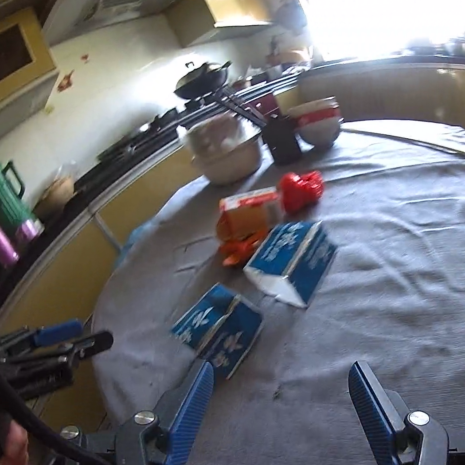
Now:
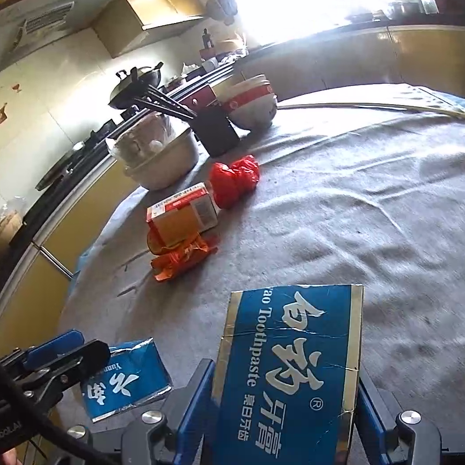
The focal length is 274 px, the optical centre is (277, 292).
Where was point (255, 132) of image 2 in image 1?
[319, 149]
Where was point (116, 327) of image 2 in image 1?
[172, 300]
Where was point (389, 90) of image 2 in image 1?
[443, 131]
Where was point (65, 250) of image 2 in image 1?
[117, 222]
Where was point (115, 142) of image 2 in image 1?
[186, 132]
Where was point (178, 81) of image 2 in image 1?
[242, 82]
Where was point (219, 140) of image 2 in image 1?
[286, 151]
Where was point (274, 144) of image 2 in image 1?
[337, 164]
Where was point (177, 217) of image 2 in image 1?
[248, 213]
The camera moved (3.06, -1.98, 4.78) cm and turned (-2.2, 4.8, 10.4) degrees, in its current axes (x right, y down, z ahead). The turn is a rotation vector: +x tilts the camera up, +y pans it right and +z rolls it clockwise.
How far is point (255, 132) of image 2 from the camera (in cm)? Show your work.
In image 1: (319, 149)
Lens distortion: too large to triangulate
Depth by eye: about 50.5 cm
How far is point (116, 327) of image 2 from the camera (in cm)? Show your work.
In image 1: (172, 300)
Lens distortion: too large to triangulate
Depth by eye: about 29.8 cm
